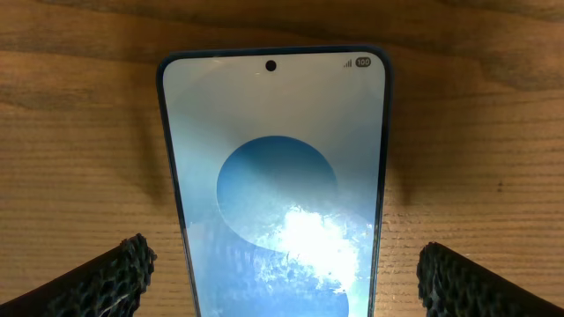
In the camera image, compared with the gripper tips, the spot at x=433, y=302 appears lower.
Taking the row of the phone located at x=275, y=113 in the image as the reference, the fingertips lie below it.
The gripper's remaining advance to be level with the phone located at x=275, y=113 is 0.8 in.
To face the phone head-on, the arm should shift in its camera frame up.
